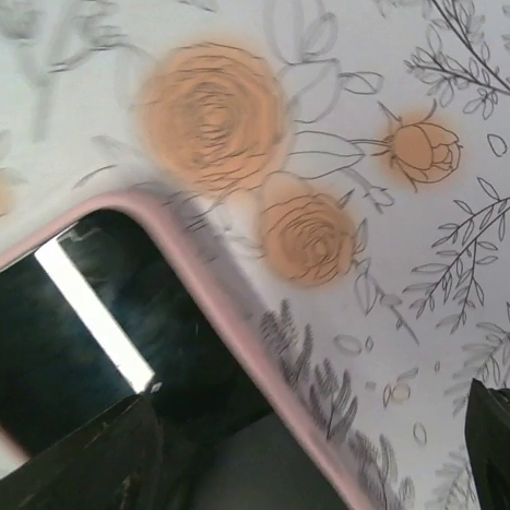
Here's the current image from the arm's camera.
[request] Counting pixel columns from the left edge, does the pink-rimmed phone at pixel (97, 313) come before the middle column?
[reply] yes
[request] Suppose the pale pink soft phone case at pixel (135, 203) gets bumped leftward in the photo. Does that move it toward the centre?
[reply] no
